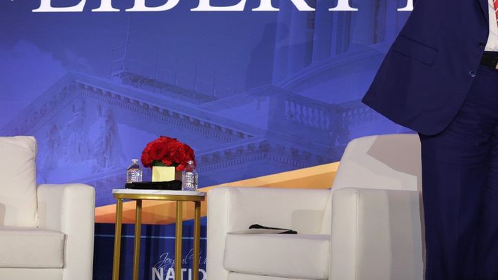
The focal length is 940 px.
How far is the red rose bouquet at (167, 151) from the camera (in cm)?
388.9
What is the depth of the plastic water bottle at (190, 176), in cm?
397.5
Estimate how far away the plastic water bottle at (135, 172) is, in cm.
404.7
